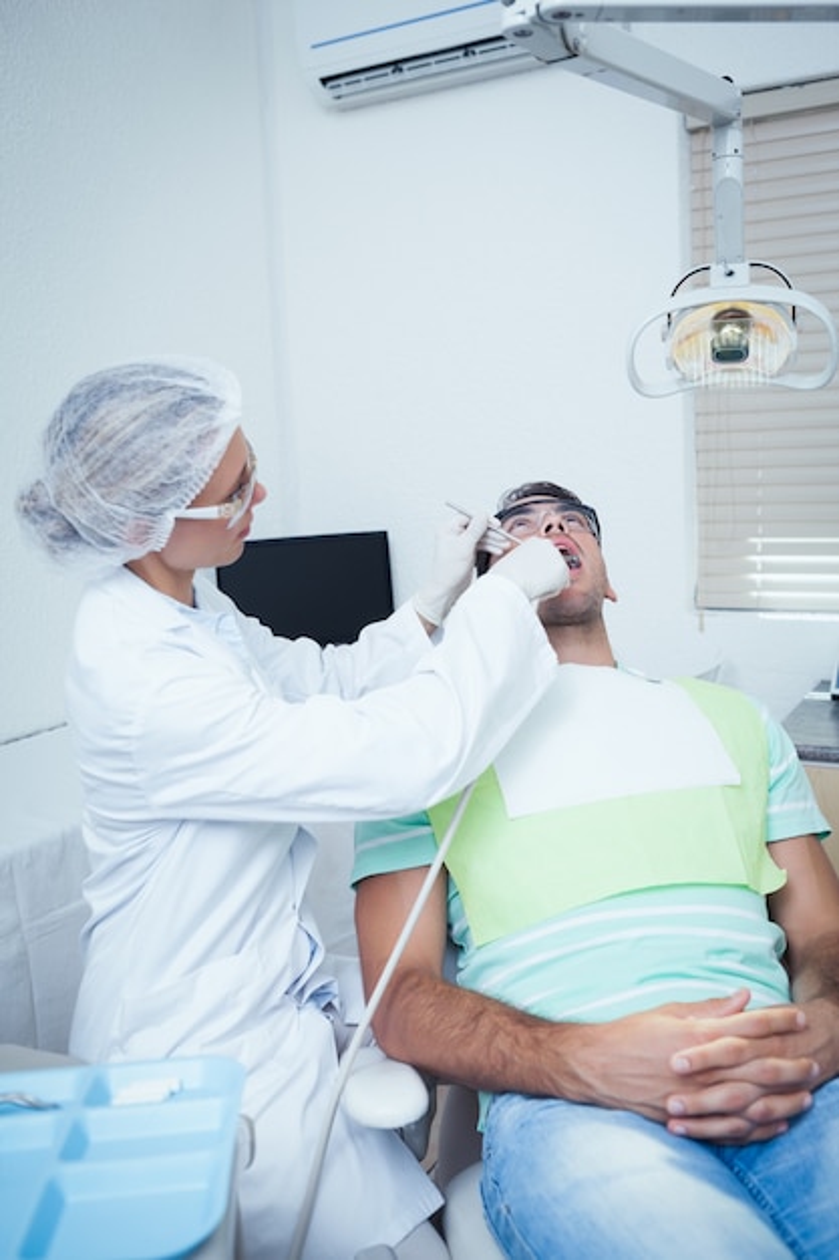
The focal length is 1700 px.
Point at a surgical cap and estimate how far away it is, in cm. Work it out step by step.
Position in the image: (129, 457)
Endpoints: (45, 548), (218, 365)
Size in the image = √((218 - 45)² + (548 - 365)²) = 252 px
Actual size ≈ 28.8 cm
Depth = focal length × actual size / size in the image = 1700 × 28.8 / 252 = 194.3 cm
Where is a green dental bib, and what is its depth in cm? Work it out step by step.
Position in the image: (614, 836)
Endpoints: (457, 884), (767, 788)
Size in the image = √((767 - 457)² + (884 - 788)²) = 325 px
Actual size ≈ 39.0 cm
Depth = focal length × actual size / size in the image = 1700 × 39.0 / 325 = 204.0 cm
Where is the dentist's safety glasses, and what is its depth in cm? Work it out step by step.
Position in the image: (230, 504)
Endpoints: (186, 520), (256, 476)
Size in the image = √((256 - 186)² + (520 - 476)²) = 83 px
Actual size ≈ 9.8 cm
Depth = focal length × actual size / size in the image = 1700 × 9.8 / 83 = 200.7 cm
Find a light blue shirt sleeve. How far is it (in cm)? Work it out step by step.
Position in the image: (789, 792)
Endpoints: (765, 713), (801, 834)
Size in the image = √((801 - 765)² + (834 - 713)²) = 126 px
Actual size ≈ 16.0 cm
Depth = focal length × actual size / size in the image = 1700 × 16.0 / 126 = 215.9 cm
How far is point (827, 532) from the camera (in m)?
3.19
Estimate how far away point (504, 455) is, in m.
3.49
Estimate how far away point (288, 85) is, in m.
3.62
